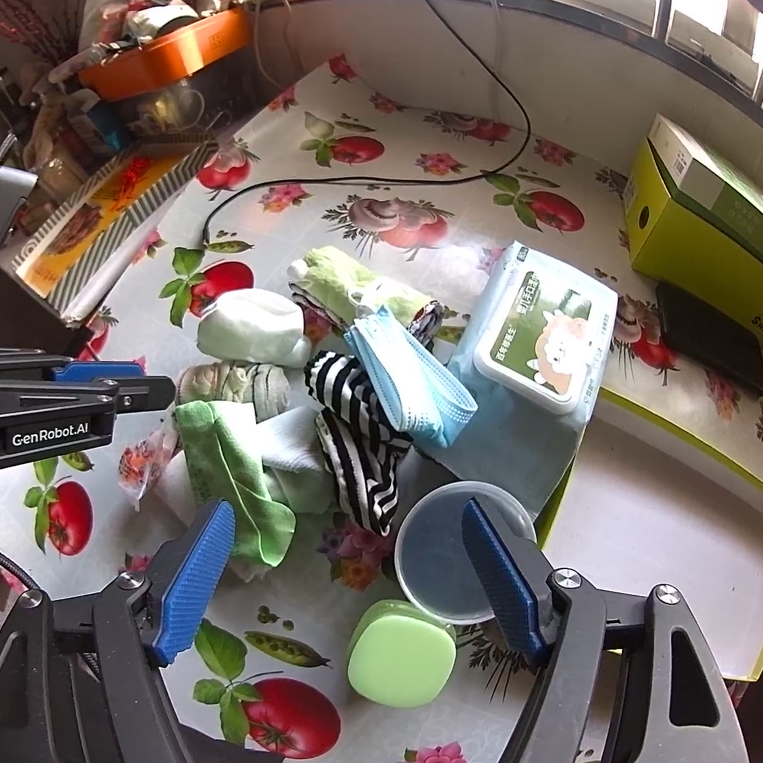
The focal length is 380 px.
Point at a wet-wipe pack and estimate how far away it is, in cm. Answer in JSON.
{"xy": [544, 347], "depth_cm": 19.0}
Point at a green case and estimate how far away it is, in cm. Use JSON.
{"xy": [402, 655], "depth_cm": 14.7}
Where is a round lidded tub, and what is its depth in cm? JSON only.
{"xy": [439, 557], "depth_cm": 16.7}
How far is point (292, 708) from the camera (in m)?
0.187
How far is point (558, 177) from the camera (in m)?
0.347
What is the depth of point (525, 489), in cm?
19.6
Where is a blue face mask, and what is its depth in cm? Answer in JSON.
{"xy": [408, 378], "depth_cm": 17.7}
